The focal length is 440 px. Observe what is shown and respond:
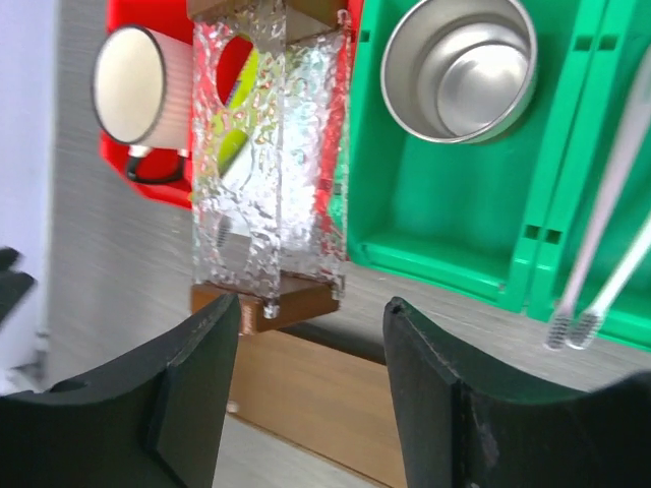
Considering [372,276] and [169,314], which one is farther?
[169,314]

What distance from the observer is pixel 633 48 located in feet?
0.824

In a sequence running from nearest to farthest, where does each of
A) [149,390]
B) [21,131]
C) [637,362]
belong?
1. [149,390]
2. [637,362]
3. [21,131]

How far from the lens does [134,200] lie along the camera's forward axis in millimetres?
492

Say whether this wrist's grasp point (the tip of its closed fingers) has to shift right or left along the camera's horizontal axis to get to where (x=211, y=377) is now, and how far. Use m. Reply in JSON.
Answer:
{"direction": "left", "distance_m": 0.022}

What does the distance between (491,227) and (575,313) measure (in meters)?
0.083

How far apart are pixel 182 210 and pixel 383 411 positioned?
0.280 metres

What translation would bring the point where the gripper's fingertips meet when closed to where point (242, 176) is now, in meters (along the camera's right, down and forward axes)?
(-0.039, -0.057, 0.090)

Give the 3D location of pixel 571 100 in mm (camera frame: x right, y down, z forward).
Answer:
(114, -67, 206)

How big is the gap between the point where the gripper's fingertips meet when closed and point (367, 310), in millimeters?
216

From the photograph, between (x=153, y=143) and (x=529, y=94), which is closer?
(x=529, y=94)

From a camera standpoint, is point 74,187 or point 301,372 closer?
point 301,372

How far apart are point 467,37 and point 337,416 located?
289mm

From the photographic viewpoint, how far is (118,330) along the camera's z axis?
0.533 meters

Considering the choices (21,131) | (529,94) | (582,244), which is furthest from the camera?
(21,131)

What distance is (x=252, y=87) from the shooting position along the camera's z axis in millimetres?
231

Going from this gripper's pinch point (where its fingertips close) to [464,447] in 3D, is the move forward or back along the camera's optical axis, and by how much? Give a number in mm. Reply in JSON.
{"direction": "back", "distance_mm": 81}

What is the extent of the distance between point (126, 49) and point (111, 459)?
0.349 meters

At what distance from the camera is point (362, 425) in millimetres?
342

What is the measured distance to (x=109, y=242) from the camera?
0.524m

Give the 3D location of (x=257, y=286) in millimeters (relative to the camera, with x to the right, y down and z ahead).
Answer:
(-37, 23, 237)

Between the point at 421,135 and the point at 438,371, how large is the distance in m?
0.176

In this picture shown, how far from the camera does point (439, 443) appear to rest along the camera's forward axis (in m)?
0.082

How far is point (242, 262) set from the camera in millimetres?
244

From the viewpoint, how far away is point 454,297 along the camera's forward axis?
1.057ft

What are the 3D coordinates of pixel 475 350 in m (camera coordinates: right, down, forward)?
(0.032, 0.023, 0.095)

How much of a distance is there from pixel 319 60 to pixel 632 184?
199mm
